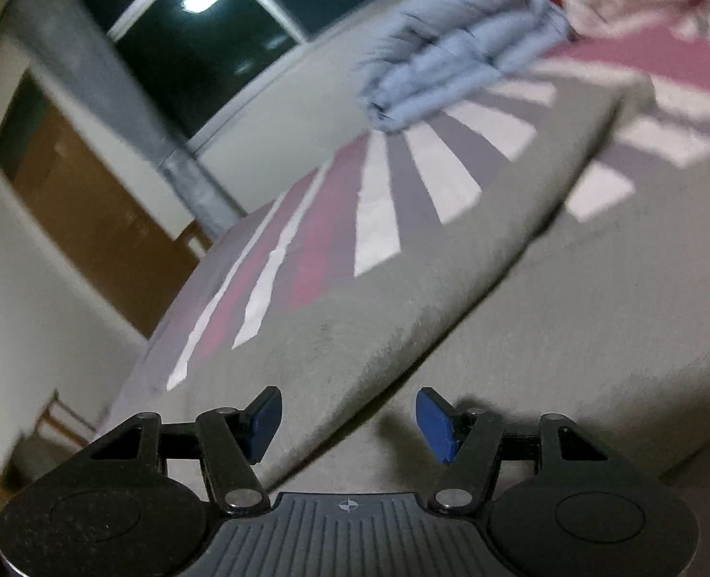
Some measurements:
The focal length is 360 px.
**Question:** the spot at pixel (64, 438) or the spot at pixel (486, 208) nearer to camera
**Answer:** spot at pixel (486, 208)

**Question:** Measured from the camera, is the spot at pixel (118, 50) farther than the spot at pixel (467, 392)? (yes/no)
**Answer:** Yes.

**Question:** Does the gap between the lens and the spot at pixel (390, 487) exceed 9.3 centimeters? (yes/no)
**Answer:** Yes.

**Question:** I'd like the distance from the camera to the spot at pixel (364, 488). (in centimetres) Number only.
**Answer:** 15.9

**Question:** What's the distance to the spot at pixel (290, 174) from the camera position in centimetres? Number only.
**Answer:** 166.8

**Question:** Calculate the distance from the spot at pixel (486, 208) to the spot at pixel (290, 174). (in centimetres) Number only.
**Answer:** 153.8

